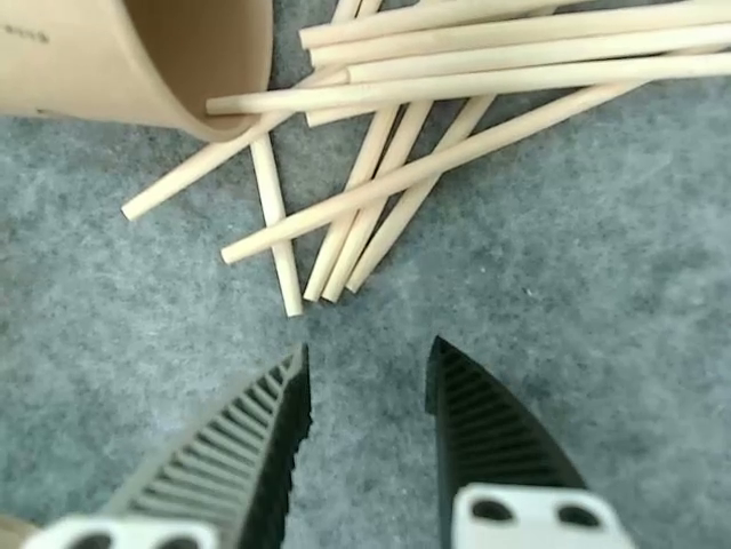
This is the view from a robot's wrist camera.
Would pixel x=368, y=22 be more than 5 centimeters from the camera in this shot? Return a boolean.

True

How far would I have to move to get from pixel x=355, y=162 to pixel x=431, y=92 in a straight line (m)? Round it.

0.02

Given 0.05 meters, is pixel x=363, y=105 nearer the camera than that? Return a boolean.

False

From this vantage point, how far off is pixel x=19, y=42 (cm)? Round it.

8

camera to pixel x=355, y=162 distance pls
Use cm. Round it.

12

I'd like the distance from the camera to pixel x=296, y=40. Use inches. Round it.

5

